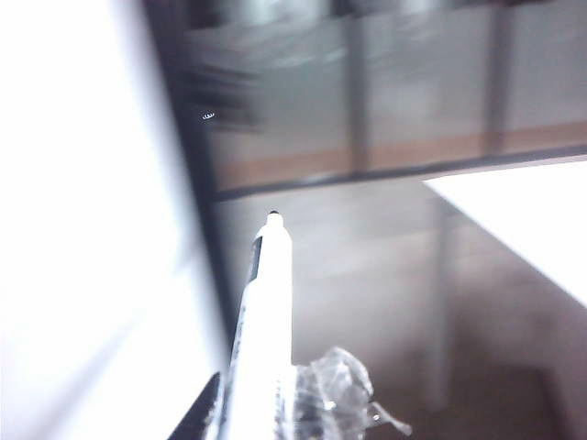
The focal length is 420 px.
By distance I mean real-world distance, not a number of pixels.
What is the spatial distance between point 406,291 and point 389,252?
0.35 metres

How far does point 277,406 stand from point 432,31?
3112mm

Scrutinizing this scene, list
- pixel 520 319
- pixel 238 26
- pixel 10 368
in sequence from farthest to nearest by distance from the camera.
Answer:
pixel 238 26
pixel 520 319
pixel 10 368

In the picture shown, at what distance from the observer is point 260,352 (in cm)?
10.3

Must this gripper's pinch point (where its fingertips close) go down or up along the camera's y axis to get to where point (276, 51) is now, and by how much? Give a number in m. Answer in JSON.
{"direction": "up", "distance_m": 1.111}

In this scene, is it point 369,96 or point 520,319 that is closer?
point 520,319

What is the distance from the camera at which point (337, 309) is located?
5.905 feet

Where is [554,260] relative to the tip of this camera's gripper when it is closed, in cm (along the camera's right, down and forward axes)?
(44.1, 3.4, 61.2)

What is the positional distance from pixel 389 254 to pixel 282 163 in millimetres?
1137

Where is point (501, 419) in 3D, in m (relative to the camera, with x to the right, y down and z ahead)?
(0.615, 0.611, 1.273)

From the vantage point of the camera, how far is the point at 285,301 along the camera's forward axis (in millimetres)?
127

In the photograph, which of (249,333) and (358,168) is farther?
(358,168)

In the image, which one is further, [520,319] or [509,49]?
[509,49]

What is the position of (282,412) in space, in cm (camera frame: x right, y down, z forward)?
(-0.3, 3.8, 8.3)

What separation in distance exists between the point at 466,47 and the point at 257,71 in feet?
4.68

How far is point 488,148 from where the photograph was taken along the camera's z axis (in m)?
3.14

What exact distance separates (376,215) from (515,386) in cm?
136.8

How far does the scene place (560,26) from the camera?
2.85 metres

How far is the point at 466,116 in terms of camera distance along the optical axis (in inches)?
119.38

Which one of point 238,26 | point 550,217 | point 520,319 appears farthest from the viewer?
point 238,26

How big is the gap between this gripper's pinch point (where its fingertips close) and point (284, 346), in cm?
1.6

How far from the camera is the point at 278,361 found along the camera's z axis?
4.05 inches

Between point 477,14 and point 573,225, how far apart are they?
2460 mm

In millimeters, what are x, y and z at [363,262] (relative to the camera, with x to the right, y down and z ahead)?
(330, 224, 2121)

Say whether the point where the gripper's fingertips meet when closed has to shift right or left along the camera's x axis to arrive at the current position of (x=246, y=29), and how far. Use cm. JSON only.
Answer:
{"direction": "left", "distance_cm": 31.9}

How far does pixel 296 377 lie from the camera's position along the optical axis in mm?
94

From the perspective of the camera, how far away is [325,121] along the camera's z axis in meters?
2.90
